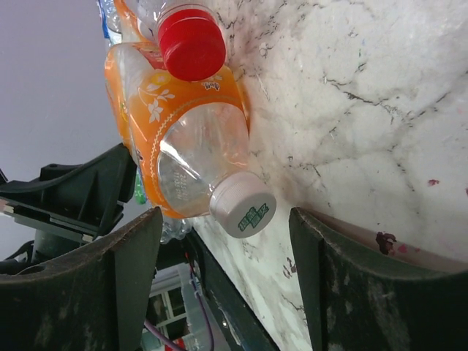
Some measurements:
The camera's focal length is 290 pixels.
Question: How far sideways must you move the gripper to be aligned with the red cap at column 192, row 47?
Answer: 1.4 cm to the left

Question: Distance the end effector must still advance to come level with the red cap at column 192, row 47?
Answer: 5.0 cm

